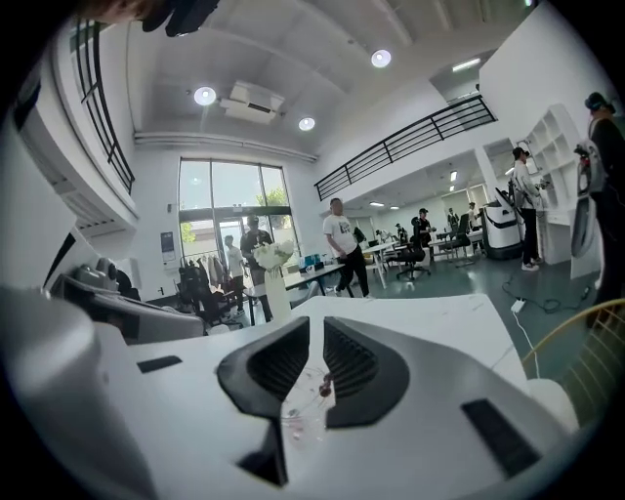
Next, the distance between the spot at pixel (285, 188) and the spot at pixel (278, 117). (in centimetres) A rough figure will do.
Approx. 259 centimetres
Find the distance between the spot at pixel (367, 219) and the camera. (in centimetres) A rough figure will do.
Approx. 738 centimetres
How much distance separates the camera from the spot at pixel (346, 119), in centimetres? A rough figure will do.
Approx. 414 centimetres
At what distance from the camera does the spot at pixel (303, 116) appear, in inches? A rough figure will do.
Approx. 167 inches
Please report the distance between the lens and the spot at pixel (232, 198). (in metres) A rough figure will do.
Approx. 3.91 metres
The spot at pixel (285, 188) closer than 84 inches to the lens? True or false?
False
